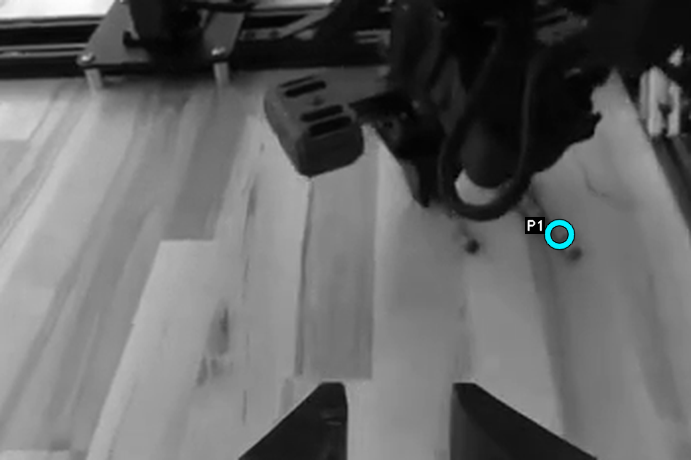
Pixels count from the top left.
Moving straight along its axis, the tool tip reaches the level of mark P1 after 11 inches.
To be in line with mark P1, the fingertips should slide 4 inches right.
